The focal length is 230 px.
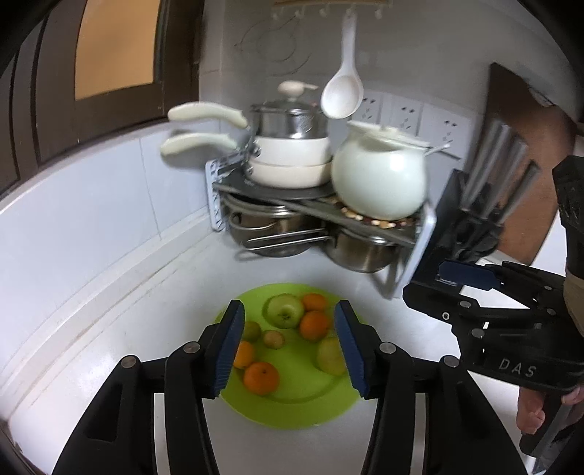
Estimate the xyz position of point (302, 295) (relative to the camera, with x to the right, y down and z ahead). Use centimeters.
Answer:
(1.9, 7.3, 33.9)

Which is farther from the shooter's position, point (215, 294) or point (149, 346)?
point (215, 294)

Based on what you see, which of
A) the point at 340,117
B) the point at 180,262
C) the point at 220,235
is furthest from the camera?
the point at 220,235

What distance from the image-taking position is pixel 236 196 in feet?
1.255

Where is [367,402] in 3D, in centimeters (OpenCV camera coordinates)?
(9.5, 19.1, 21.6)

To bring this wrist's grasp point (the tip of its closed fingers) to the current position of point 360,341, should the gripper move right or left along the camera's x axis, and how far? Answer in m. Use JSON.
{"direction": "right", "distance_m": 0.029}

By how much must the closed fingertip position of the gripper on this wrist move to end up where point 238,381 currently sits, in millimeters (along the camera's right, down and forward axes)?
(-61, 123, 96)

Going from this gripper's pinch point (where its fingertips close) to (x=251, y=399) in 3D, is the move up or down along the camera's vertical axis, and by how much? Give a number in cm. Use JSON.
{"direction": "down", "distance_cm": 13.7}

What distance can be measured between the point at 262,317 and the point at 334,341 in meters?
0.118

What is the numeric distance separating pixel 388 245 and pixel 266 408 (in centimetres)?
30.5

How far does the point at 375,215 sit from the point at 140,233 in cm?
38.6

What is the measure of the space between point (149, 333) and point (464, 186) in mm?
493

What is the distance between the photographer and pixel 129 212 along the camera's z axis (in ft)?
0.973

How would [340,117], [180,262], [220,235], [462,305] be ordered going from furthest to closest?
1. [220,235]
2. [180,262]
3. [340,117]
4. [462,305]

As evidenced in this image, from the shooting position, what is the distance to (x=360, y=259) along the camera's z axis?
0.392 metres

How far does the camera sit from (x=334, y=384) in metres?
0.232

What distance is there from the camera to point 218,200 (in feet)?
1.432

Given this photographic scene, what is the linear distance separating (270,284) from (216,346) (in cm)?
26.7

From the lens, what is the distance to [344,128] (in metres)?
0.430

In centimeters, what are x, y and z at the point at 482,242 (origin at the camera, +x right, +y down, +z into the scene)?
(26.3, -0.8, 22.3)

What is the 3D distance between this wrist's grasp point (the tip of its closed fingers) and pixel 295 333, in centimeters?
18.7

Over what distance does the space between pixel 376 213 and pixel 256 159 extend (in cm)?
21.3

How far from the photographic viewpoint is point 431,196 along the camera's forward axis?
0.410 m

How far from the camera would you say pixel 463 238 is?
24.6 centimetres

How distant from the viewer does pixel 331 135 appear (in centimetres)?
44.1

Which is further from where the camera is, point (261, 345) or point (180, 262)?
point (180, 262)

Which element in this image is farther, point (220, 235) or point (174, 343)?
point (220, 235)
